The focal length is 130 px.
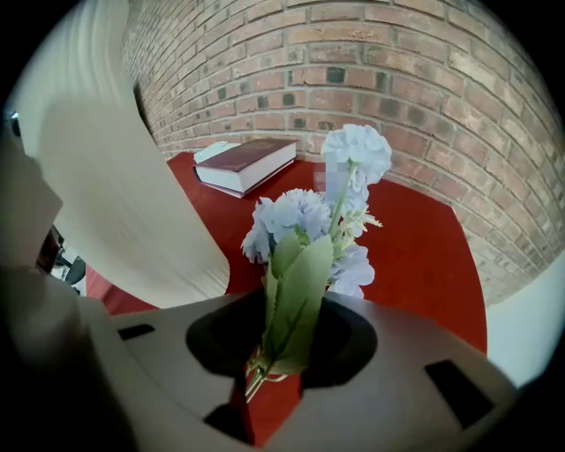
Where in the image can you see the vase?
(116, 204)

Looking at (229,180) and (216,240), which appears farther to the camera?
(229,180)

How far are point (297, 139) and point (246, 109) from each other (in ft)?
0.658

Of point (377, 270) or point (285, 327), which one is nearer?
point (285, 327)

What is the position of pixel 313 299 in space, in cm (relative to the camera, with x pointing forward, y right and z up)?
(7.0, 1.9, -4.3)

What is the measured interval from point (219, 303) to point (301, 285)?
0.050m

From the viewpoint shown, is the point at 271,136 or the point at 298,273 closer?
the point at 298,273

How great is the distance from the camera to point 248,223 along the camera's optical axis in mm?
208

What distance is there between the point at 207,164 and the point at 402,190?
45.8cm

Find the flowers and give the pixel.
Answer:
(309, 239)

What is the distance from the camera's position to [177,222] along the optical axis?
3.13 inches

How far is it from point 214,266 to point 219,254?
0.061 ft

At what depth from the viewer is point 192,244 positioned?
0.305 ft

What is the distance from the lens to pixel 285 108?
298mm

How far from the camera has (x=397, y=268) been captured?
0.468 feet

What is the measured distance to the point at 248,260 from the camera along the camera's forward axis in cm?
16.5

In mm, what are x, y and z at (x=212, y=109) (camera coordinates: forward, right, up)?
(387, -267, 449)

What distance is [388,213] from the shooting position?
210 mm

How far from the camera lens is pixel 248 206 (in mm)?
237
